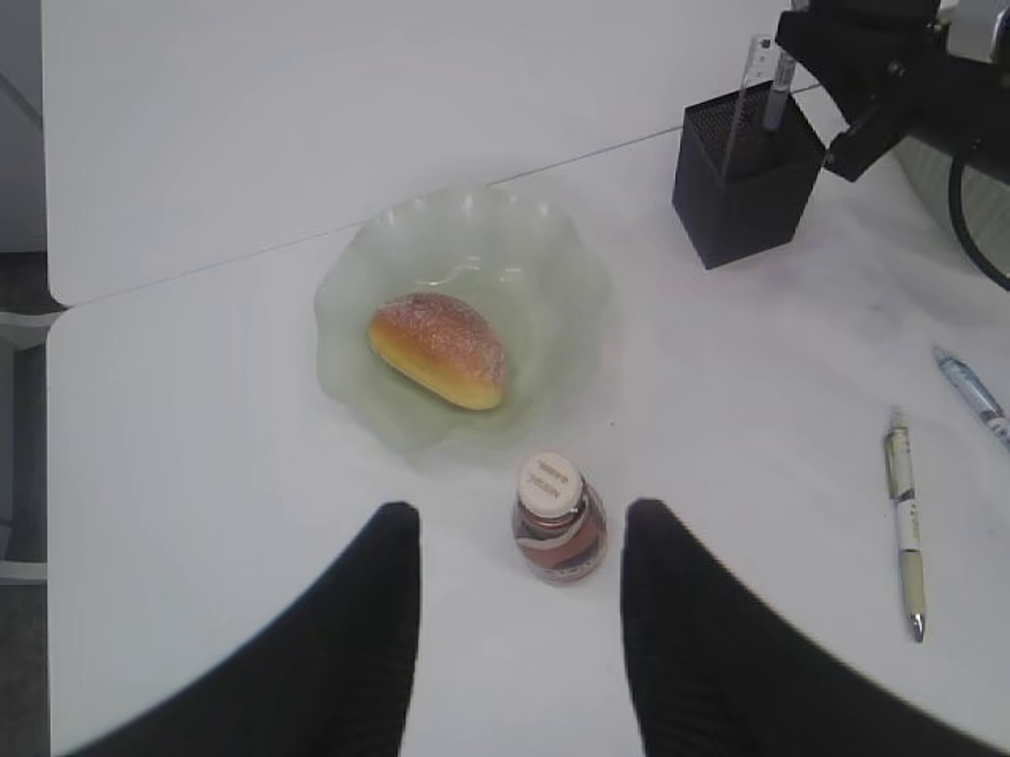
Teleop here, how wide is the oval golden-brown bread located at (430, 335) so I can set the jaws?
6.6 centimeters.
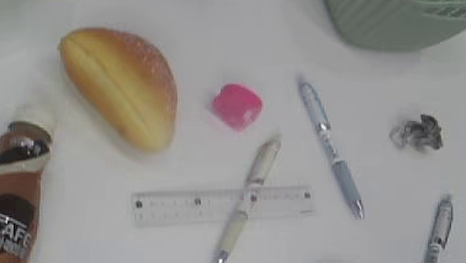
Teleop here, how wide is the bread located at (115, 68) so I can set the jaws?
6.4 centimeters.
